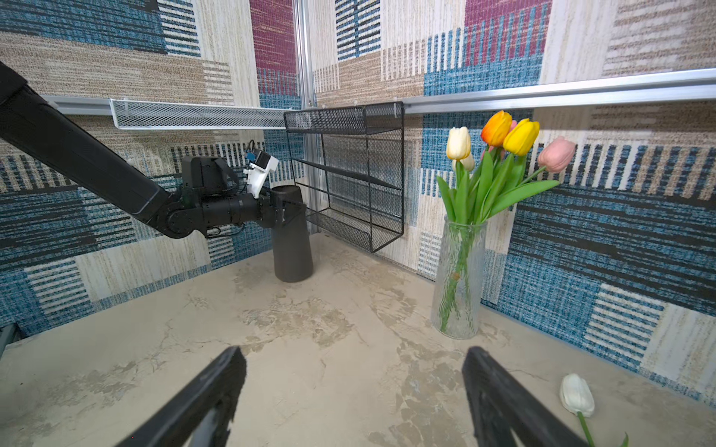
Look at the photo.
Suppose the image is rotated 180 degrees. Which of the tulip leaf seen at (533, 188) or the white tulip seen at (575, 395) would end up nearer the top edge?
the white tulip
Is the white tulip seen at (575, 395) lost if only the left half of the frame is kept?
yes
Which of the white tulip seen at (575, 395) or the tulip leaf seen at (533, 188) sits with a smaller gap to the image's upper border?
the tulip leaf
